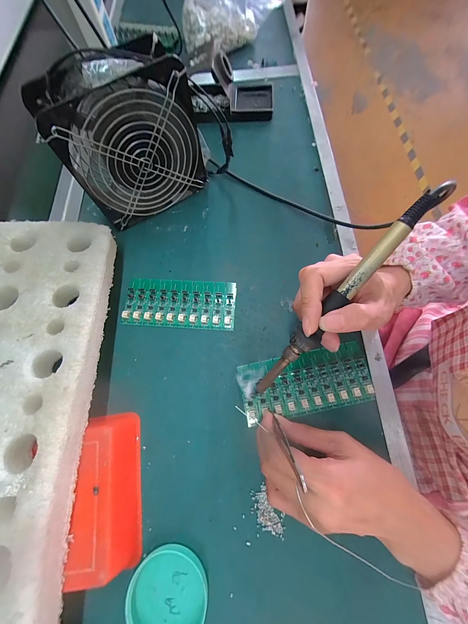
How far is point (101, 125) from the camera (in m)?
0.25
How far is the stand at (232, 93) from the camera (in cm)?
38.1
